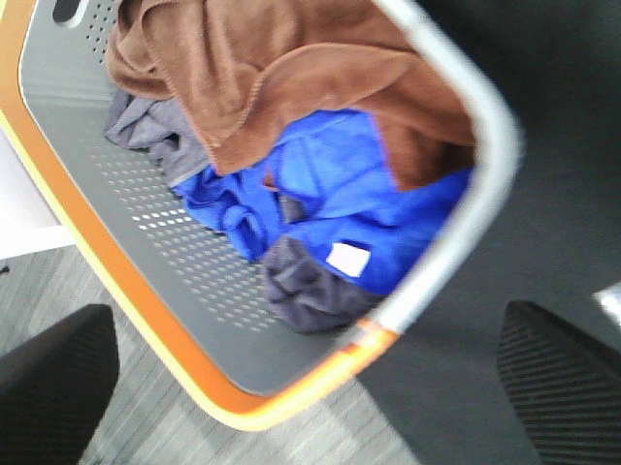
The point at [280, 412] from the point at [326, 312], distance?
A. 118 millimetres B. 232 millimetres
A. 118 millimetres
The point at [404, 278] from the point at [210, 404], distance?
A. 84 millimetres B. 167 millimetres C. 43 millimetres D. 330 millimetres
B. 167 millimetres
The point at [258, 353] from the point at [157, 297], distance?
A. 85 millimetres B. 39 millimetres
A. 85 millimetres
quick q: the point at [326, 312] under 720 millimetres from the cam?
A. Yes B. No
A. Yes
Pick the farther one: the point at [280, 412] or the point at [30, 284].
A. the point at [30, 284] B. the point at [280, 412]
A. the point at [30, 284]
